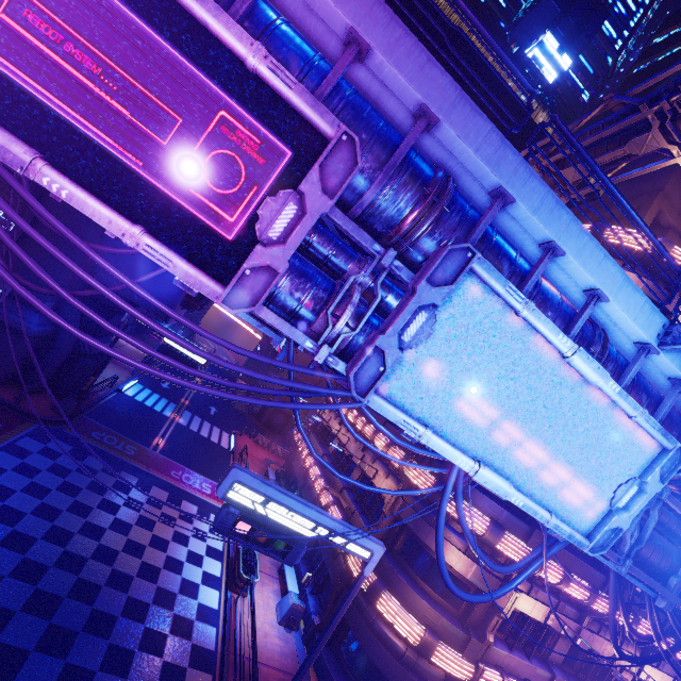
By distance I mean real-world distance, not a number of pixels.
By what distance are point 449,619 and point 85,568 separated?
13.7 m

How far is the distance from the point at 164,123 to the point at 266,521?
903 centimetres

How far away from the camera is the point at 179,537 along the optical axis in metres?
16.7

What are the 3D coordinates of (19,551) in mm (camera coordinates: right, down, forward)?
(-10806, 7114, 11469)

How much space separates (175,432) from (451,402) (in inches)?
1041

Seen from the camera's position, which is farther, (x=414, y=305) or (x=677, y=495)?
(x=677, y=495)

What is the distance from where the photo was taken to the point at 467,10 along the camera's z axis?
226 inches

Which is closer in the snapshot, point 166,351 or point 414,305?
point 414,305

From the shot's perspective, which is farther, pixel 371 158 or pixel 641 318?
pixel 641 318

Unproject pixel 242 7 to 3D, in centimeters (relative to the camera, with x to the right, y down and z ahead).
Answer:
(-139, -470, 482)

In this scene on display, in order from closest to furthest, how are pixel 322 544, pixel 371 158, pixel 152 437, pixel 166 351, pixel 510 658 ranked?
pixel 371 158 < pixel 510 658 < pixel 322 544 < pixel 166 351 < pixel 152 437

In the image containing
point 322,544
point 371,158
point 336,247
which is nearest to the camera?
point 371,158

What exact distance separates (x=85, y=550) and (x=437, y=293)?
16.2 m

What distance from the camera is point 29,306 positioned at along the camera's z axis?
18.0 meters

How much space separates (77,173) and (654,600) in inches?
698

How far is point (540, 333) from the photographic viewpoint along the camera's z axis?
20.1 ft

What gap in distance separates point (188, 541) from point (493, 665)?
1431 centimetres

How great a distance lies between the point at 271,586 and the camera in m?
17.3

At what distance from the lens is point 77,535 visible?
13.4 meters

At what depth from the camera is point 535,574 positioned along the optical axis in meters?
13.0

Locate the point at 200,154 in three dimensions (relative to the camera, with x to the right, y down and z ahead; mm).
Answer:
(-1896, -2516, 4613)

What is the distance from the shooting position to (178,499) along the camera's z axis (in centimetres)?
1942

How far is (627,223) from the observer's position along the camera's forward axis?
724 inches
